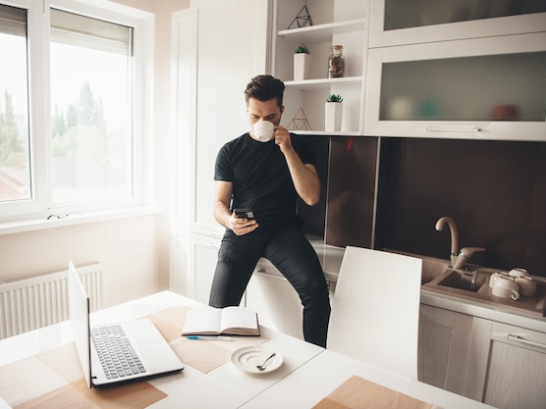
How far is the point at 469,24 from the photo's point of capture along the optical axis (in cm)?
196

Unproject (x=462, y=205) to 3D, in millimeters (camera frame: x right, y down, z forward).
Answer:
(968, 5, 2391)

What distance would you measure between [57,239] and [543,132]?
107 inches

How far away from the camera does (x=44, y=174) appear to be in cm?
296

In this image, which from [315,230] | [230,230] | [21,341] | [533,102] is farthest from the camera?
[315,230]

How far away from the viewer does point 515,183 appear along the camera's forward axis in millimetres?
2232

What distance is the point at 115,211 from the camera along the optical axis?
333cm

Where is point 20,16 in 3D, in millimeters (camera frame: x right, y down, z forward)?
(-1541, -1149, 2769)

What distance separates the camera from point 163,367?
4.19 ft

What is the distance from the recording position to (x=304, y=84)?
101 inches

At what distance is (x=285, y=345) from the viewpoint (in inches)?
58.0

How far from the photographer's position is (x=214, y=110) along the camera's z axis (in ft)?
9.16

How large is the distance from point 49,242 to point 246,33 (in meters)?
1.78

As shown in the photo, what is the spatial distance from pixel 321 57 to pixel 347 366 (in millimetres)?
1946

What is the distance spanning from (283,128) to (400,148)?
0.71 metres

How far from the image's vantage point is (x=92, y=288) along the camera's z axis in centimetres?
308

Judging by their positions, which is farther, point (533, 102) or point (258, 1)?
point (258, 1)

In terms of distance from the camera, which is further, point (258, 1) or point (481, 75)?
point (258, 1)

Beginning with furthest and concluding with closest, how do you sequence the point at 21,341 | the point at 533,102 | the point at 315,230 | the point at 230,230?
the point at 315,230, the point at 230,230, the point at 533,102, the point at 21,341

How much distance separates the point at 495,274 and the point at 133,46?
114 inches

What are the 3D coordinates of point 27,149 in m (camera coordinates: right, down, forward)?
(-1.56, -0.35, 2.90)

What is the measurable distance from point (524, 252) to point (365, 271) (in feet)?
2.89

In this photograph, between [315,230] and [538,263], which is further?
[315,230]
